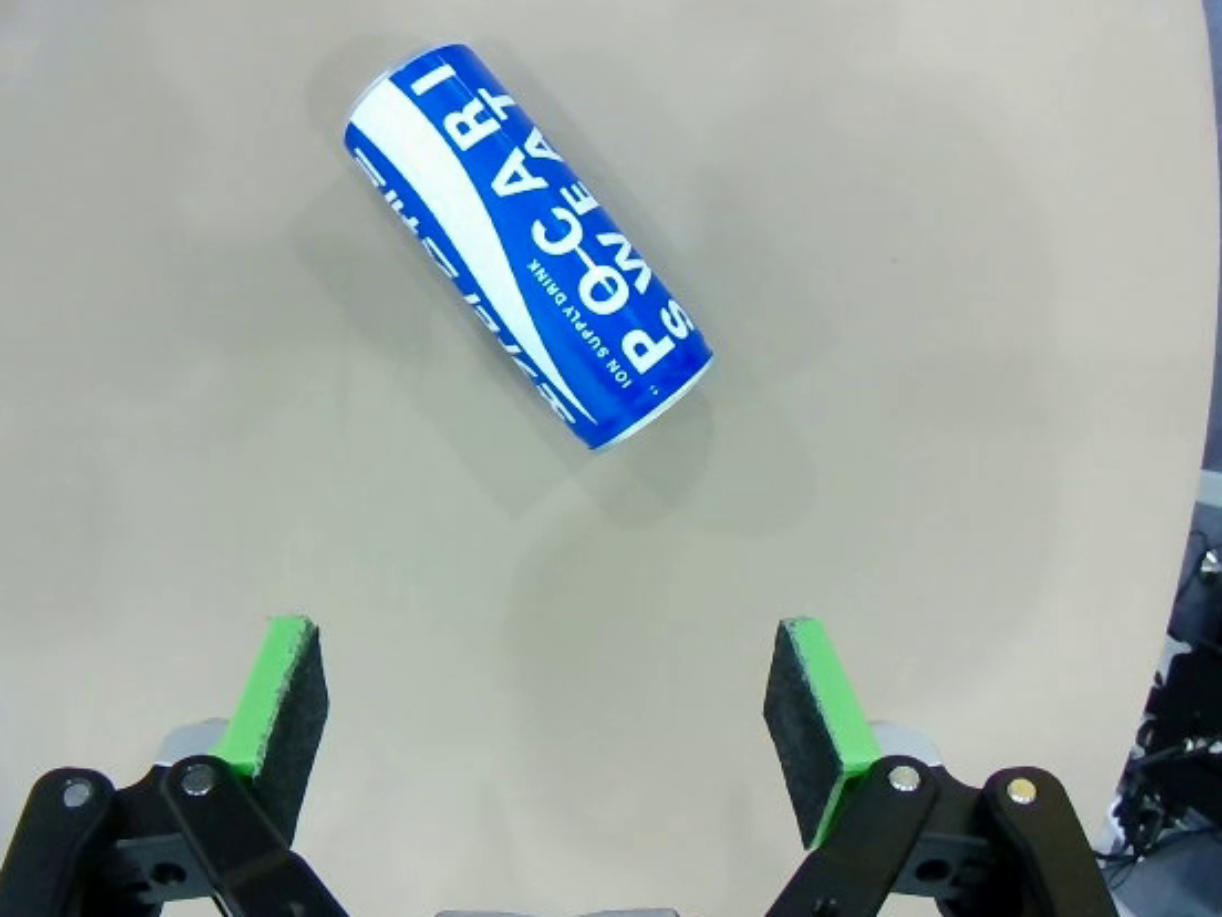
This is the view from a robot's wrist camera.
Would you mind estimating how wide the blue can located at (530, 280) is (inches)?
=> 2.0 in.
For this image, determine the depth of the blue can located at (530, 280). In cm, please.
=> 22.9 cm.
